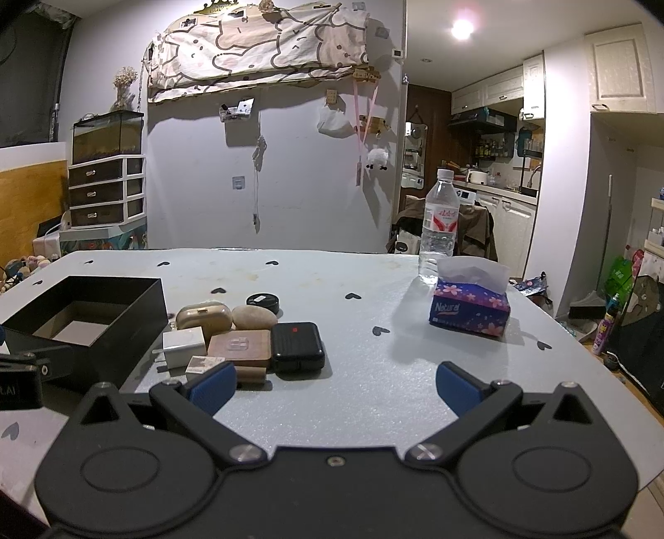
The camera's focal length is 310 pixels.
**Question:** How much is the distance from the tissue box near (x=471, y=309) to pixel (x=138, y=106)? Tell me briefly.
**Answer:** roughly 59.4 inches

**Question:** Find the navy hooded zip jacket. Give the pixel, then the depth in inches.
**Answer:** I can't find the navy hooded zip jacket in this picture.

**Question:** ok so pixel (x=452, y=34) and the tan earbud case near (x=203, y=317), which one is further away from the camera in this shot
Tell me briefly.
**Answer:** Pixel (x=452, y=34) is more distant.

**Question:** Are the camera and the white charger less than 16 inches apart? Yes or no?
**Answer:** Yes

**Question:** Where in the image can you see the black ribbed case?
**Answer:** (x=297, y=346)

**Question:** Tell me how far into the scene pixel (x=330, y=309) sits, measured from the camera. Tell me briefly.
**Answer:** Around 18.5 inches.

